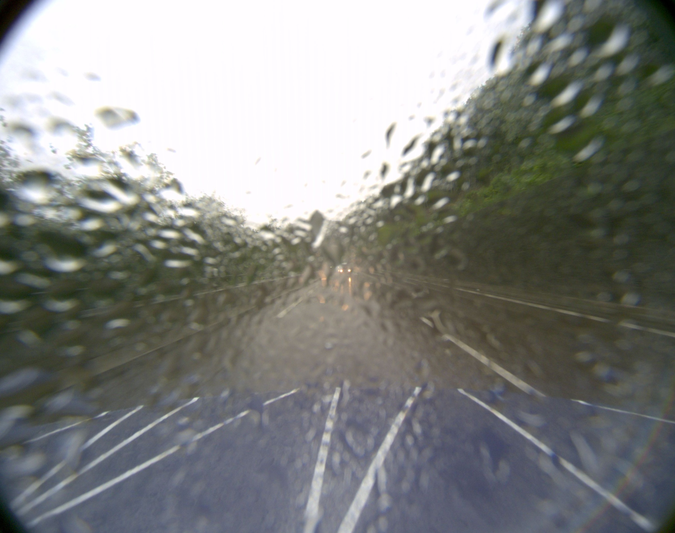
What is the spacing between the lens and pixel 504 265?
11688 millimetres

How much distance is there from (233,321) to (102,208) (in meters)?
7.09

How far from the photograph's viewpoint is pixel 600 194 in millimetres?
7816

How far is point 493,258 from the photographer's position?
12680 mm

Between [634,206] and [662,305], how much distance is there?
2969 millimetres

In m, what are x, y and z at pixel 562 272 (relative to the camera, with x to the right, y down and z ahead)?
(7.97, 0.12, 8.46)

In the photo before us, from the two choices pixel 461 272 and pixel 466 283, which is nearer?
pixel 466 283

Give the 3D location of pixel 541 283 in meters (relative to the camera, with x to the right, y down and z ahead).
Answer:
(7.90, 0.57, 9.24)

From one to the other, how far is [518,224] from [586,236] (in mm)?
3521

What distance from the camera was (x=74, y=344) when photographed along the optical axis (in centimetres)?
354

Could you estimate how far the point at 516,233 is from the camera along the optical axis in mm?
11359

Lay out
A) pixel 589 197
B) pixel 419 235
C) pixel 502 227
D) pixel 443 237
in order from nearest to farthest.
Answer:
pixel 589 197 < pixel 502 227 < pixel 443 237 < pixel 419 235

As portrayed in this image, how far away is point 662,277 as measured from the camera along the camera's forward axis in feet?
19.0

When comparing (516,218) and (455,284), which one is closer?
(516,218)

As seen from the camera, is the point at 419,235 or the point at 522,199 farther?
the point at 419,235

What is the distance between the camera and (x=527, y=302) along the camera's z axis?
804 cm

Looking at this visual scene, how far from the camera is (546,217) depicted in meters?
9.85

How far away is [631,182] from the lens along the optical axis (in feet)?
22.9

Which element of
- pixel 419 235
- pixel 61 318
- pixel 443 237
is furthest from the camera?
pixel 419 235

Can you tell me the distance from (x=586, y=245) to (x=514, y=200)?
516cm

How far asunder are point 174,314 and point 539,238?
13.2 metres

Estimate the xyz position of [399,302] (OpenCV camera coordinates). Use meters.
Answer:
(2.38, 1.30, 9.32)

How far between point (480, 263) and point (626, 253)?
22.9ft
